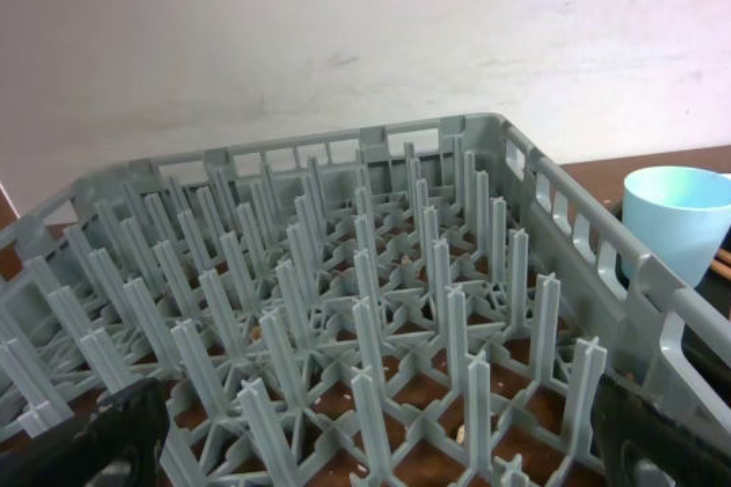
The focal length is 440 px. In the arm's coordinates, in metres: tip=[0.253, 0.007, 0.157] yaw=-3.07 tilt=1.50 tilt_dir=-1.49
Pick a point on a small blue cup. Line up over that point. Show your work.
Small blue cup: at (689, 225)
Going straight down, the gripper lands: below the image
Offset right in the image ≈ 0.206 m
Offset up in the image ≈ 0.208 m
Image right, in the arm's axes = (cos(yaw), sin(yaw)) = (cos(-3.07), sin(-3.07)) = (-0.997, -0.072)
Image up, in the arm's axes = (-sin(yaw), cos(yaw)) = (0.072, -0.997)
Move = offset right × image right + offset up × image up = 0.206 × (-0.997, -0.072) + 0.208 × (0.072, -0.997) = (-0.190, -0.222) m
Target = tip + move = (0.253, 0.007) + (-0.190, -0.222) = (0.063, -0.215) m
Distance to move = √((-0.190)² + (-0.222)²) = 0.292 m
Already lined up (within 0.02 m)? 0.292 ≥ 0.02, so no
